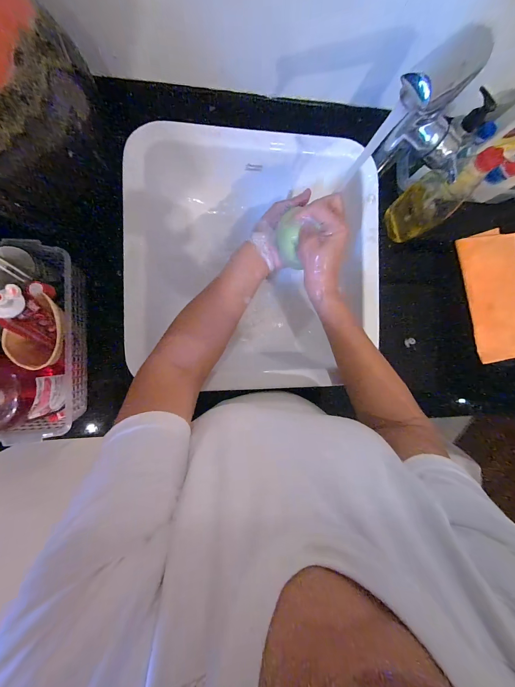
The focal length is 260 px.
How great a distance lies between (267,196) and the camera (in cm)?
48.2

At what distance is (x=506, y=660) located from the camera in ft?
0.45

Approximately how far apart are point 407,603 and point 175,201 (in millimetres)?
527

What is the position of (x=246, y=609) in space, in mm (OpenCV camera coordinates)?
(-6, 142, 139)

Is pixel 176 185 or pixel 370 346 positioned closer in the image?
pixel 370 346

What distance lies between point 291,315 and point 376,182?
0.830 ft

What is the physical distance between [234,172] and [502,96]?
18.76 inches

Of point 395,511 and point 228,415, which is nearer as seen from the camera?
point 395,511

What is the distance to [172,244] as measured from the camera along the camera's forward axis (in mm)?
458

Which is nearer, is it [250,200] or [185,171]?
[185,171]

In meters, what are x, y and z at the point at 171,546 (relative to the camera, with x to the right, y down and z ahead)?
(-0.051, 0.121, 0.156)

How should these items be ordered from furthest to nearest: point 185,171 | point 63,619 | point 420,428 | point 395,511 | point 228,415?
point 185,171 > point 420,428 > point 228,415 > point 395,511 > point 63,619

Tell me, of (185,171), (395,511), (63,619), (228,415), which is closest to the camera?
(63,619)

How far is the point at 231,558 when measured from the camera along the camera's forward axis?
15.8cm

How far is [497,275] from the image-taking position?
603mm

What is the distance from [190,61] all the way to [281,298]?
15.67 inches

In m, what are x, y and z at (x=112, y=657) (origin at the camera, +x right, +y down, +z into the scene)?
(-0.065, 0.141, 0.117)

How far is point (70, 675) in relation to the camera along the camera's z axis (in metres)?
0.11

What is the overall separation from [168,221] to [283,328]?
27.5cm

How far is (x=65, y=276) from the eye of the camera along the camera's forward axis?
1.343 ft

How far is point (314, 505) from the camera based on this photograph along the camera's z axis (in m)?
0.20

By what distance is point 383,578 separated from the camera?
0.16 meters

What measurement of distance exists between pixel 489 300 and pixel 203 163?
686mm
